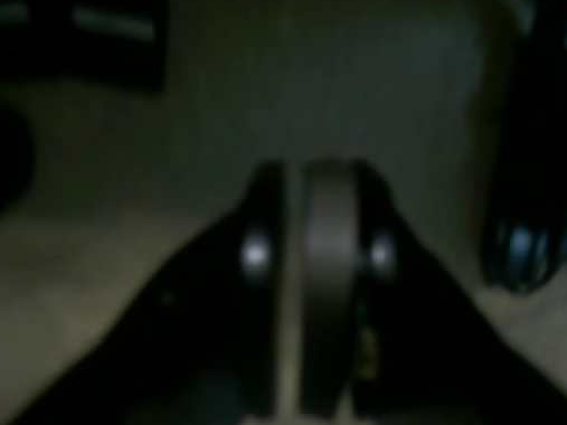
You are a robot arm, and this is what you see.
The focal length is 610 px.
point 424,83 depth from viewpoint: 318 mm
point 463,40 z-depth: 305 mm
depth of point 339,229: 93 mm
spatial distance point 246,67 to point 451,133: 115 mm
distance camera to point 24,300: 438 mm
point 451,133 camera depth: 326 mm
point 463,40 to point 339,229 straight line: 243 mm
